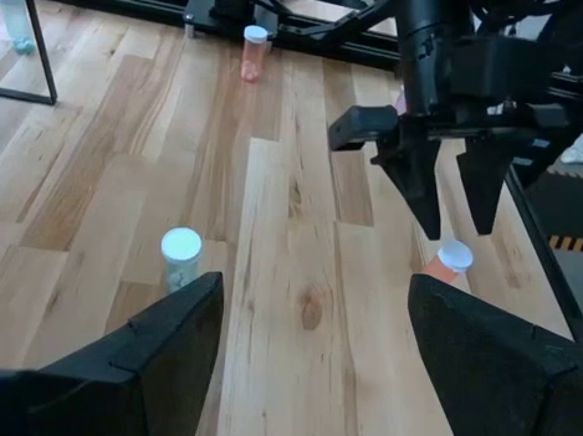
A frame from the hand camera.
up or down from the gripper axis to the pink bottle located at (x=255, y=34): up
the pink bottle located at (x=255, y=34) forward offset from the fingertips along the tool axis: 41.4 cm
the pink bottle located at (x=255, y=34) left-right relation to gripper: left
